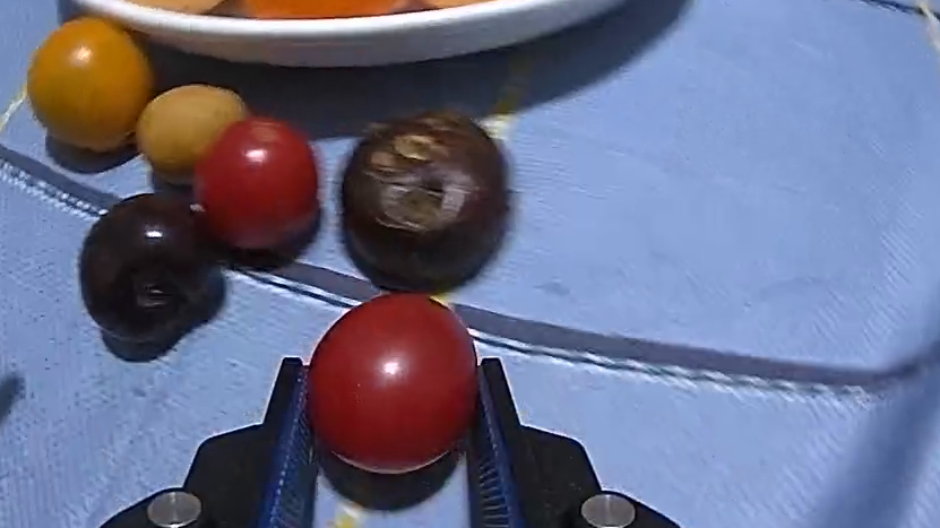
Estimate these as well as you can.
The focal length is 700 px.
Does the red cherry tomato fit in 39mm of space side to side? -> yes
Depth reading at the red cherry tomato? -> ~104mm
